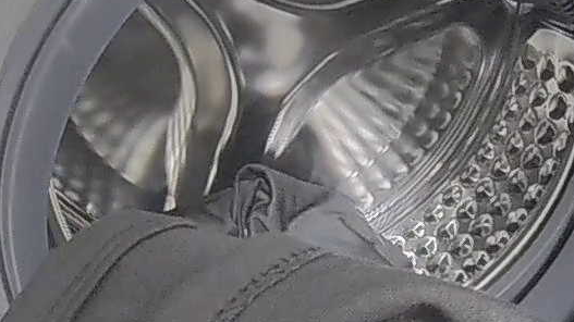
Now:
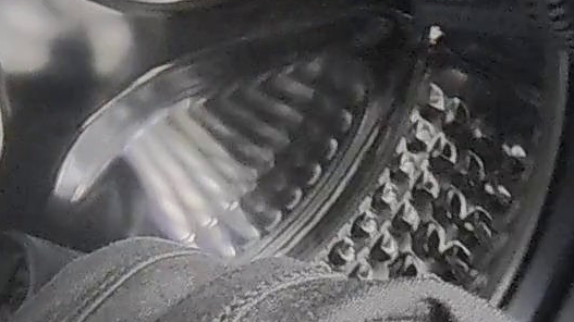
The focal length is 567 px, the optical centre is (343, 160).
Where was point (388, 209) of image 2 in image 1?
[504, 140]
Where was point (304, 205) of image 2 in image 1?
[440, 143]
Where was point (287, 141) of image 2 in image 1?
[423, 97]
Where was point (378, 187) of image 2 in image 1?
[495, 124]
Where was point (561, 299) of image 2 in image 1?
out of view
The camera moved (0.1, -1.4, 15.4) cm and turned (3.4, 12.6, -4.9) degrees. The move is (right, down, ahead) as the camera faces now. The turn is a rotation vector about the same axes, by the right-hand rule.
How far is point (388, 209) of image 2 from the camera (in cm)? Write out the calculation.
Same point in image 1: (504, 140)
Lens distortion: small
Without the rotation = (504, 140) rotated by (-3.4, -12.6, 4.9) degrees = (375, 182)
Disparity in y = 182 - 209 = -27 px
Pixels from centre = 182 - 160 = 22 px
Depth = (focal length * move down - pixels from centre * move ahead) / disparity = (567 * (-1.4) - 22 * 15.4) / (-27) = (-793.8 - 338.8) / (-27) = -1132.6 / (-27) = 41.9 cm
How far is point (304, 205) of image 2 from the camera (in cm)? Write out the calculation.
Same point in image 1: (440, 143)
Lens distortion: small
Without the rotation = (440, 143) rotated by (-3.4, -12.6, 4.9) degrees = (314, 180)
Disparity in y = 180 - 205 = -25 px
Pixels from centre = 180 - 160 = 20 px
Depth = (focal length * move down - pixels from centre * move ahead) / disparity = (567 * (-1.4) - 20 * 15.4) / (-25) = (-793.8 - 308) / (-25) = -1101.8 / (-25) = 44.1 cm
